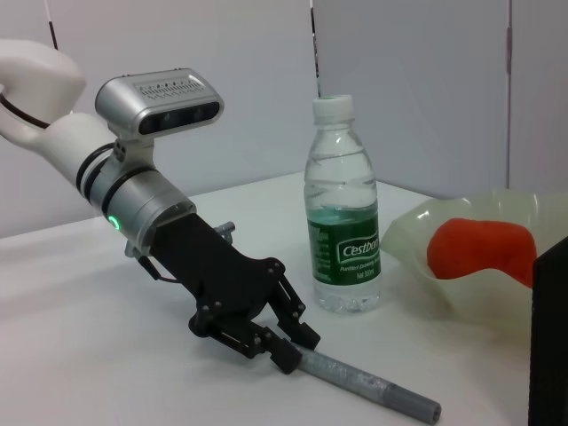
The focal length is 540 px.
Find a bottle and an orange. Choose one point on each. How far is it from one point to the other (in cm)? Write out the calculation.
Bottle: pixel (342, 221), depth ≈ 42.2 cm
Orange: pixel (479, 249), depth ≈ 42.1 cm
Offset across the image ≈ 10.9 cm
Depth offset = 42.2 - 42.1 = 0.1 cm
Straight-line distance = √(offset across the image² + depth offset²) = √(10.9² + 0.1²) = 10.9 cm
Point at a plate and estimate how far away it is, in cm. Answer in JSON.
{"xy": [417, 240], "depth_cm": 49.6}
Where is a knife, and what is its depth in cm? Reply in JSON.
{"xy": [372, 390], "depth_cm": 34.1}
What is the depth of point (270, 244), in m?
0.64
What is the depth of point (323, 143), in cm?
42.5
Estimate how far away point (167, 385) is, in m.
0.38
